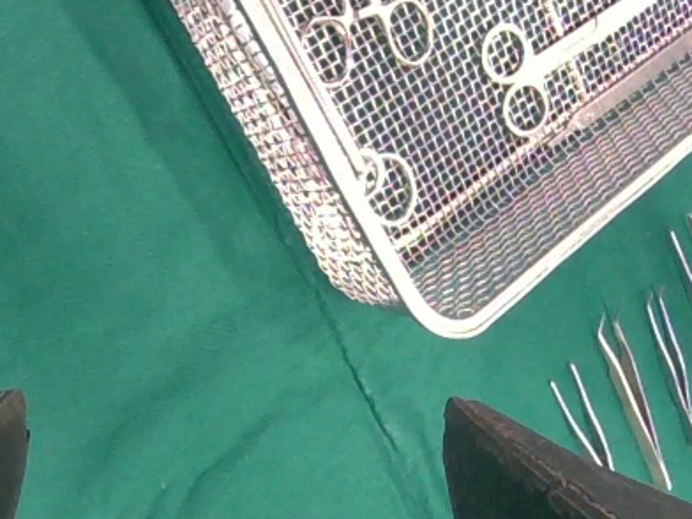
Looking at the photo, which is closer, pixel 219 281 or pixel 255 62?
pixel 255 62

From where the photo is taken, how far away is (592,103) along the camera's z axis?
15.57 inches

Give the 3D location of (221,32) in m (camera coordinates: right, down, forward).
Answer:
(-0.043, -0.076, 0.260)

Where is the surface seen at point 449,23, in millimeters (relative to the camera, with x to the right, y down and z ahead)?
(44, -104, 355)

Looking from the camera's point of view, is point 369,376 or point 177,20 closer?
point 177,20

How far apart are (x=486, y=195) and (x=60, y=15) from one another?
0.661 feet

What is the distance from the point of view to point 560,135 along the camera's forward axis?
38.4 centimetres

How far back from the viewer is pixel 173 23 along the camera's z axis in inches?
11.50

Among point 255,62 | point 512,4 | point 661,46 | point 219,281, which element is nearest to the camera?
point 255,62

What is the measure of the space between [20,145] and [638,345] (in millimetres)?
329

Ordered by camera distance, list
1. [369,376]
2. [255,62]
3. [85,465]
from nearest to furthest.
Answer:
[255,62], [85,465], [369,376]

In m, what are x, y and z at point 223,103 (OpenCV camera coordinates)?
(-0.049, -0.061, 0.304)

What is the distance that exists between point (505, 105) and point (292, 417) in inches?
6.79

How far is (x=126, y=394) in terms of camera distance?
0.28 meters

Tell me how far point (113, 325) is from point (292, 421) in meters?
0.09

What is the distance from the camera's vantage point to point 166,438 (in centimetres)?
29.4

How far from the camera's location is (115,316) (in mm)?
283

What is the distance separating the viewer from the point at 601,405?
416mm

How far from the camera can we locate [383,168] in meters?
0.33

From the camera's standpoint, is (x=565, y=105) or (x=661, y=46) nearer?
(x=565, y=105)

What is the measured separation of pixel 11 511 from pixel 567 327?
320 mm

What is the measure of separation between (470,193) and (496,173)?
1.8 cm

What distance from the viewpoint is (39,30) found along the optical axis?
0.27 meters
